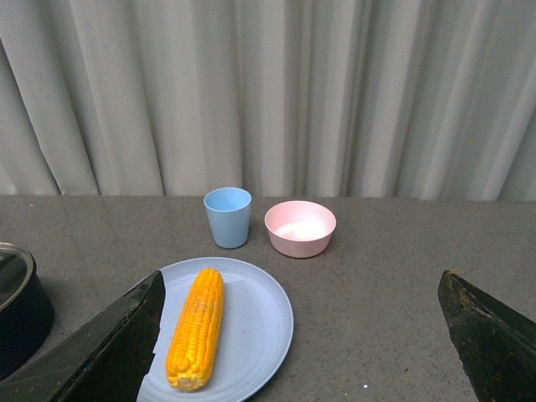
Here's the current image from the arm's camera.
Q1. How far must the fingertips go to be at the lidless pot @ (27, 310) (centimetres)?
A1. 40.7 cm away.

